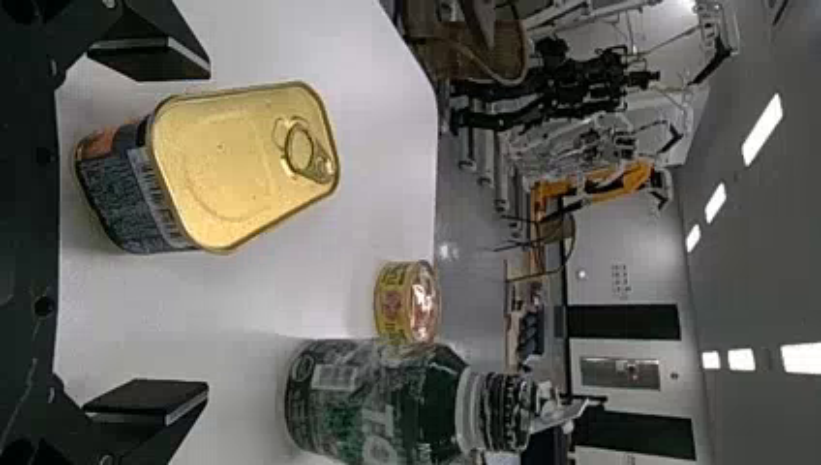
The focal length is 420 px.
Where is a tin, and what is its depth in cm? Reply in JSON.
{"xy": [204, 171], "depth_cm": 14.6}
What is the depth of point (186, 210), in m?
0.138
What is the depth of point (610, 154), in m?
3.614
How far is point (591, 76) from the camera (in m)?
2.497
